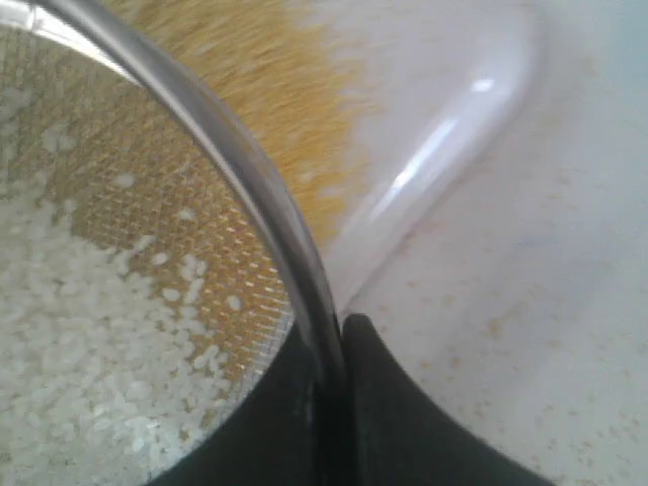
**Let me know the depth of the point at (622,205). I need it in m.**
0.186

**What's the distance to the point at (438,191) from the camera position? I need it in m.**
0.189

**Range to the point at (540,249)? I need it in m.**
0.194

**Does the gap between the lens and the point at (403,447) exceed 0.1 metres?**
No.

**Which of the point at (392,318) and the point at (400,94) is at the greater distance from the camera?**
point at (392,318)

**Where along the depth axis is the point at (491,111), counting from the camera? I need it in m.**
0.179

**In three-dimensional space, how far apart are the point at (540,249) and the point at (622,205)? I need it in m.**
0.032

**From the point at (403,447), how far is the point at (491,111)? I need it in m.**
0.141

